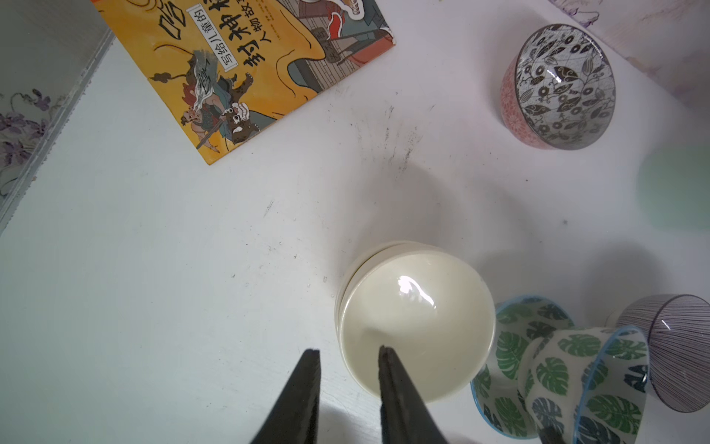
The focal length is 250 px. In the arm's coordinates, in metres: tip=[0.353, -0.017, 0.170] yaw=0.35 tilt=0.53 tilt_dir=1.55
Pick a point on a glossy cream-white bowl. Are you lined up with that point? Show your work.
Glossy cream-white bowl: pixel (442, 326)
Going straight down, the gripper lands at: (318, 275)
Error right in the image ≈ 0.098 m
Error up in the image ≈ -0.032 m
Image right, in the arm's axes = (cos(yaw), sin(yaw)) = (cos(0.35), sin(0.35)) = (0.939, 0.343)
Image up, in the arm's axes = (-sin(yaw), cos(yaw)) = (-0.343, 0.939)
Move = error right · image right + error up · image up = 0.098 · (0.939, 0.343) + (-0.032) · (-0.343, 0.939) = (0.103, 0.004) m
Goal = tip + move = (0.353, -0.017) + (0.103, 0.004) = (0.456, -0.013) m
Length of the move = √(0.103² + 0.004²) = 0.103 m
Lined up (within 0.02 m)? 0.103 ≥ 0.02, so no
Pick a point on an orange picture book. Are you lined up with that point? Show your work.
Orange picture book: pixel (235, 60)
Going straight down, the gripper lands at: (318, 275)
Error right in the image ≈ -0.077 m
Error up in the image ≈ 0.193 m
Image right, in the arm's axes = (cos(yaw), sin(yaw)) = (cos(0.35), sin(0.35)) = (0.939, 0.343)
Image up, in the arm's axes = (-sin(yaw), cos(yaw)) = (-0.343, 0.939)
Move = error right · image right + error up · image up = -0.077 · (0.939, 0.343) + 0.193 · (-0.343, 0.939) = (-0.139, 0.155) m
Goal = tip + move = (0.353, -0.017) + (-0.139, 0.155) = (0.214, 0.138) m
Length of the move = √((-0.139)² + 0.155²) = 0.208 m
Lined up (within 0.02 m)? 0.208 ≥ 0.02, so no
